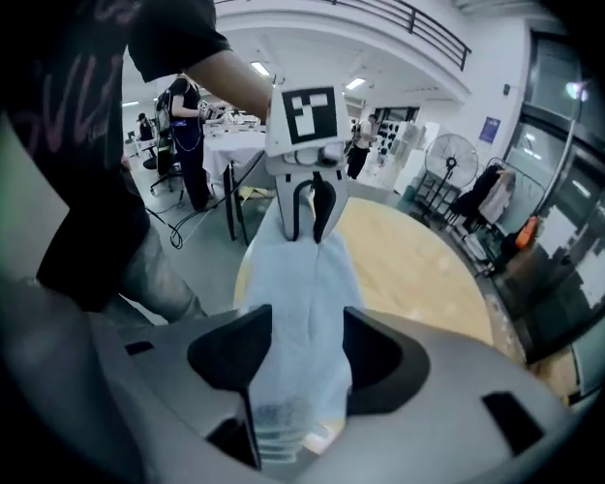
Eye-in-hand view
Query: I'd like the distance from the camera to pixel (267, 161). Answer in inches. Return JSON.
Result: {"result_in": 6.2}
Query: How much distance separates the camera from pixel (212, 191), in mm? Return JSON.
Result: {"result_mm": 1761}
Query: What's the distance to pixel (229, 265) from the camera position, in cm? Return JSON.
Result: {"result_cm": 107.5}
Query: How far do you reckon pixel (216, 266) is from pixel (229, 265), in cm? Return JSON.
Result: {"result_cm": 11.1}
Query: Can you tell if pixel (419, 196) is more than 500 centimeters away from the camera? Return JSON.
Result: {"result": false}
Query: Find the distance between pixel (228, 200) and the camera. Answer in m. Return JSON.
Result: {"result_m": 0.991}
